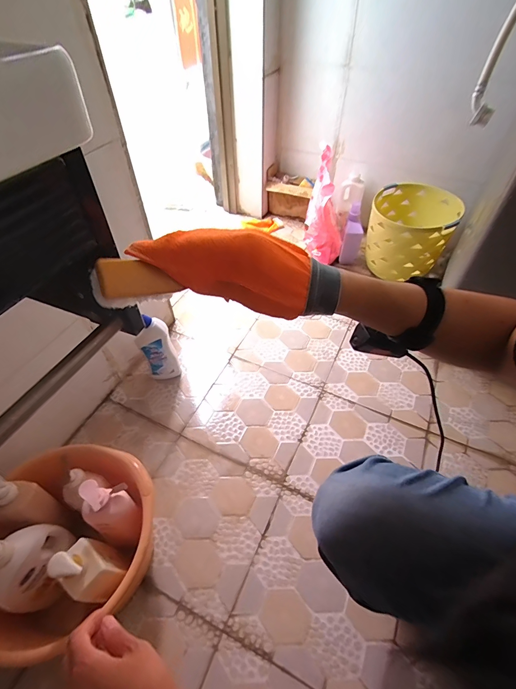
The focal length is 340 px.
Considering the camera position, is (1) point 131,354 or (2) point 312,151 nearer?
(1) point 131,354

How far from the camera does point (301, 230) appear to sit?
154.9 centimetres

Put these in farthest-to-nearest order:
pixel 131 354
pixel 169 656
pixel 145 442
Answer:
pixel 131 354 → pixel 145 442 → pixel 169 656

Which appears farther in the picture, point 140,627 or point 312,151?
point 312,151

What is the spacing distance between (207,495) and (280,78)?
144.6 centimetres

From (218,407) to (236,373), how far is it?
12.6 centimetres

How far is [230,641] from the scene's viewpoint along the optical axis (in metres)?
0.652

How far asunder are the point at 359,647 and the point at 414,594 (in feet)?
1.407

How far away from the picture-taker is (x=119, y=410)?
0.964m

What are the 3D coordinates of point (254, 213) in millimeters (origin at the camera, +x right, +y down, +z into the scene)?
(-19, -634, 1636)

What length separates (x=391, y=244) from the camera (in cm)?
118.3

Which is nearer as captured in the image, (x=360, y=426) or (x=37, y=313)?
(x=37, y=313)

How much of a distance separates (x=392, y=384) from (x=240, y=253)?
88.5 cm

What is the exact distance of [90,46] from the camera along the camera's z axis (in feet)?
2.022

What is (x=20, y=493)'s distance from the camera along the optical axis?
61.2 centimetres

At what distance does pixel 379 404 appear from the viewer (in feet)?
3.266

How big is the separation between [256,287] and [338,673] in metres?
0.748

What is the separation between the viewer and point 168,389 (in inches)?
39.98

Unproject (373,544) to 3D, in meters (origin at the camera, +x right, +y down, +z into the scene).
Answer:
(0.128, 0.221, 0.372)

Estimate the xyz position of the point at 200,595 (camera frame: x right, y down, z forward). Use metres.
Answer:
(-0.120, 0.520, 0.698)

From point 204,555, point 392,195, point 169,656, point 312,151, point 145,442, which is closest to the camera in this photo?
point 169,656

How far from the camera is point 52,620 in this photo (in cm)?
64.1

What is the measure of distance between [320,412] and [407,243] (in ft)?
2.155
